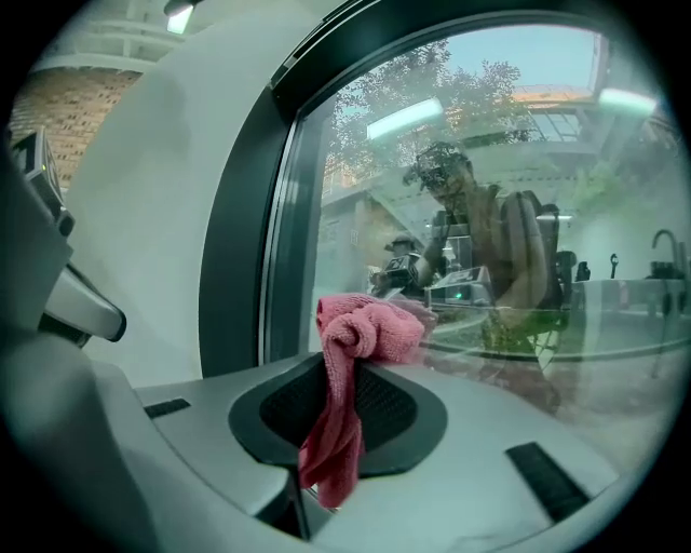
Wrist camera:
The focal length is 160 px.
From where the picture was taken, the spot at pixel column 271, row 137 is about 253 mm away.
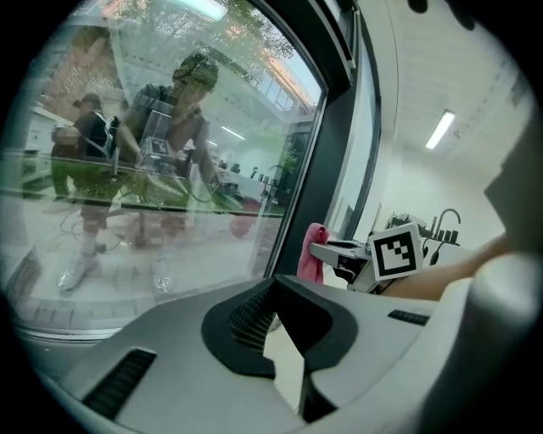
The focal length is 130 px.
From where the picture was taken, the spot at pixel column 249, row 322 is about 67 mm away.
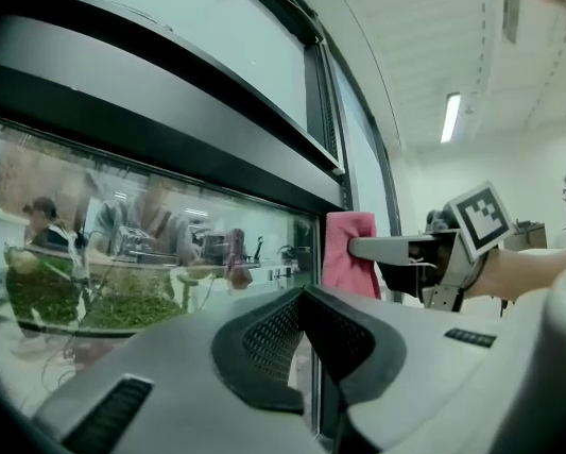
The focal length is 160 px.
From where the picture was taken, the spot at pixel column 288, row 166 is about 194 mm away.
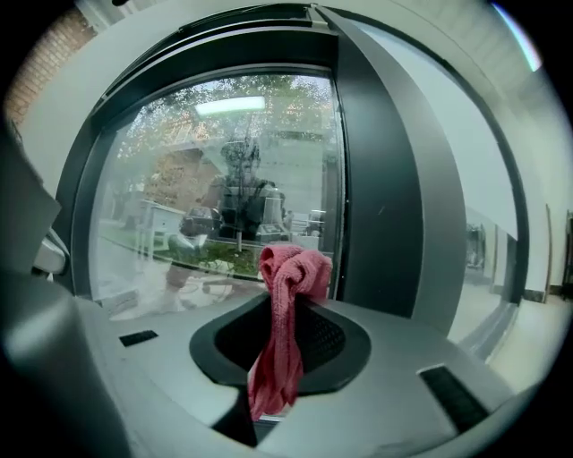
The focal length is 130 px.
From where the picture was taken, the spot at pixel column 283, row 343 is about 86 mm away.
